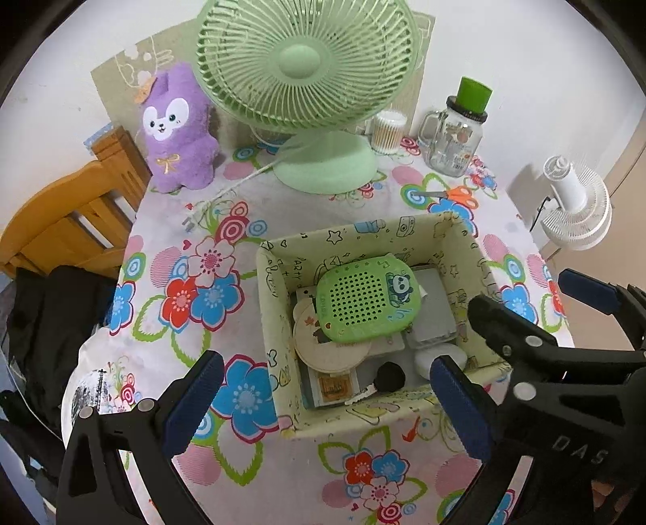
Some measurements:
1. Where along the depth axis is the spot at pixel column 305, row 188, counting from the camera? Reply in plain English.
The distance between the lens and the spot at pixel column 305, row 188 is 0.352 metres.
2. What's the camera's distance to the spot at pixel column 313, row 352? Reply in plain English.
From where the picture was taken, the spot at pixel column 313, row 352 is about 0.213 metres away.
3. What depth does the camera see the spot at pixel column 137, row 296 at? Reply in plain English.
Looking through the camera, the spot at pixel column 137, row 296 is about 0.278 metres away.
